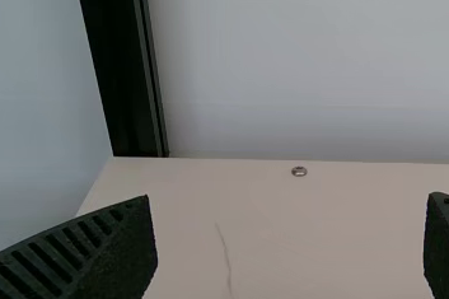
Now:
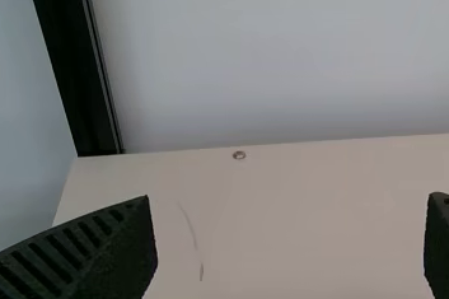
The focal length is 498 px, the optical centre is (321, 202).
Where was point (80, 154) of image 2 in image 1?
[116, 154]
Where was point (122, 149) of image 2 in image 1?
[166, 152]
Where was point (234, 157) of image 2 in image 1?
[293, 172]
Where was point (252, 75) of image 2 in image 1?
[321, 79]
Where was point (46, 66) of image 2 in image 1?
[89, 54]
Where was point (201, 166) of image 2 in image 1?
[250, 181]
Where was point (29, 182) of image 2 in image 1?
[65, 181]
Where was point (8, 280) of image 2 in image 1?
on the gripper
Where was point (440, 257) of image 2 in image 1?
on the gripper
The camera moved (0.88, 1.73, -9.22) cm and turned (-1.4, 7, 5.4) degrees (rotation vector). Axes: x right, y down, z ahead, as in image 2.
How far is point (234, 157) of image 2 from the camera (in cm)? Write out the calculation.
Match in image 1: (293, 172)
Lens distortion: small
Corrected for the turn = (293, 172) rotated by (1.4, -7, -5.4) degrees = (228, 165)
Parallax in y = 165 - 157 = 8 px, too small to triangulate
Depth ≈ 53.1 cm
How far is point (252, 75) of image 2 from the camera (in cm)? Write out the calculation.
Match in image 1: (321, 79)
Lens distortion: small
Corrected for the turn = (321, 79) rotated by (1.4, -7, -5.4) degrees = (247, 68)
Parallax in y = 68 - 75 = -7 px, too small to triangulate
Depth ≈ 55.3 cm
